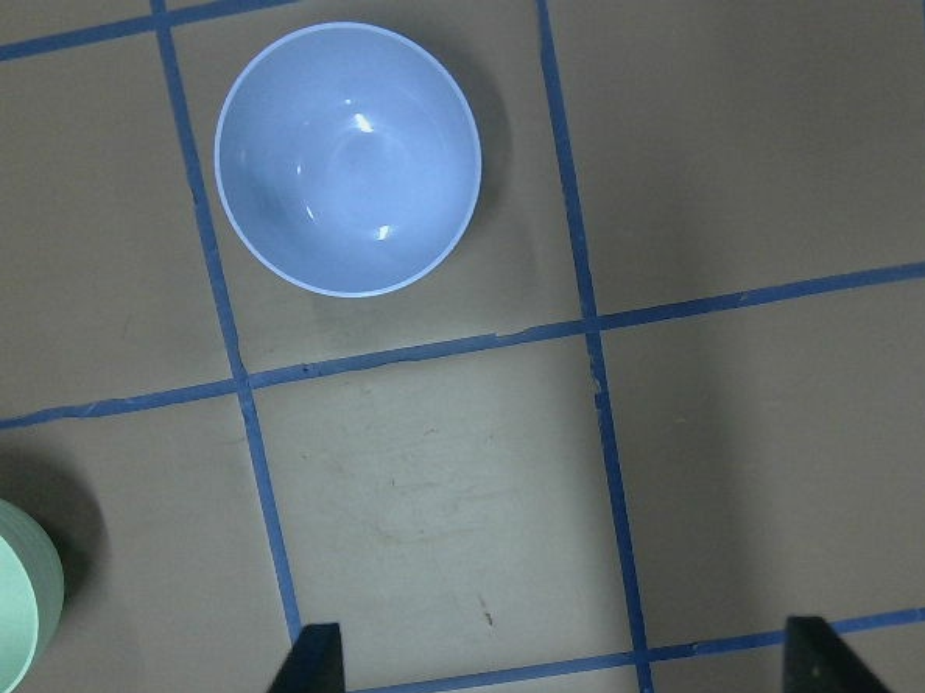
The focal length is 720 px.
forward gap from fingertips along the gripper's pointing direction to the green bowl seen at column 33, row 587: 27.3 cm
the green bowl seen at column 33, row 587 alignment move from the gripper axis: 30.5 cm to the left; 10.5 cm down
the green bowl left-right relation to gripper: left
